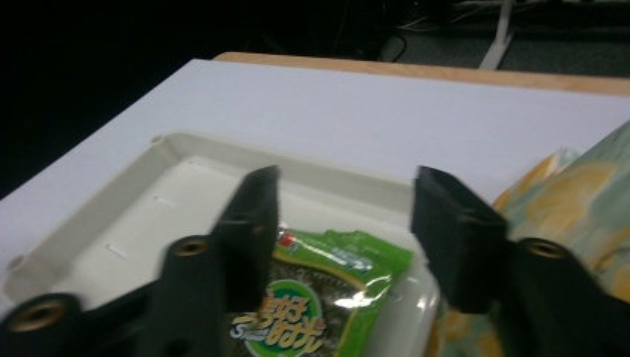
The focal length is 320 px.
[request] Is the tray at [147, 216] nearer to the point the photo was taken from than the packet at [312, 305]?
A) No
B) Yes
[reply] A
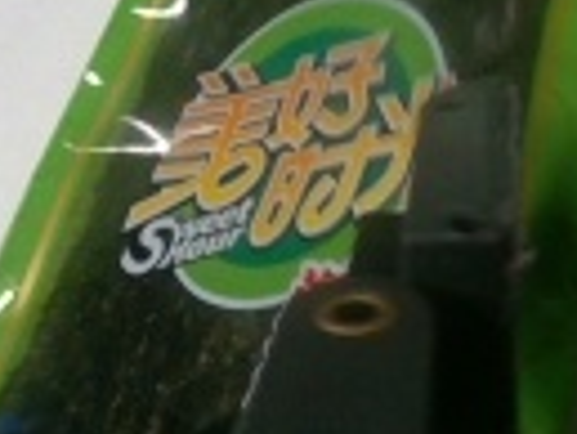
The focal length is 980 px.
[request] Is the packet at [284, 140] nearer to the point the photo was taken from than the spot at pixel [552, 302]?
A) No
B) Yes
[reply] A
